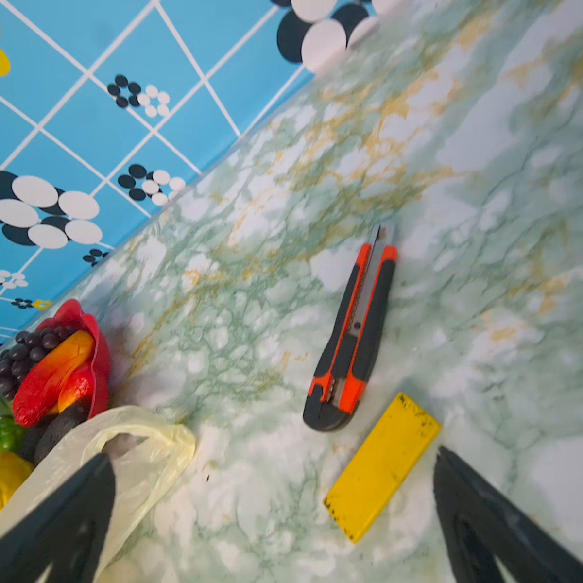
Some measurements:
Which side of the gripper, right or left, faces toward the orange-black cutter in the camera image? right
Were the yellow strip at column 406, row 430 dragged directly toward the gripper, would it drift right or left in this view? left
